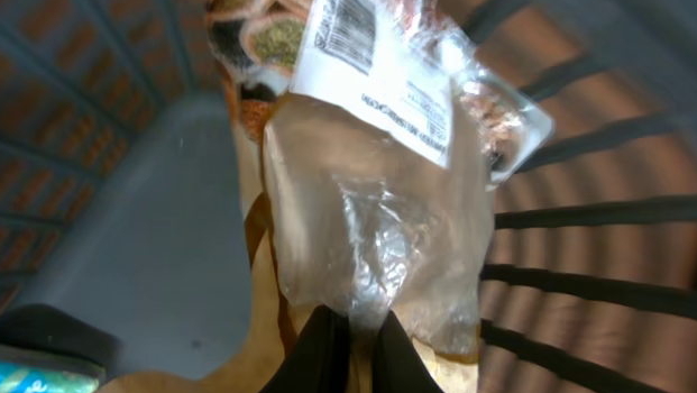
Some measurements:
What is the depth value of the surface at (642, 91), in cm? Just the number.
11.7
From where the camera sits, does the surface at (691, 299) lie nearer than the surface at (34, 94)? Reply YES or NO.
YES
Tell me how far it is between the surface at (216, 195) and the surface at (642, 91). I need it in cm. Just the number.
26.1
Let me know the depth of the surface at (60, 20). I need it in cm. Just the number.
15.3
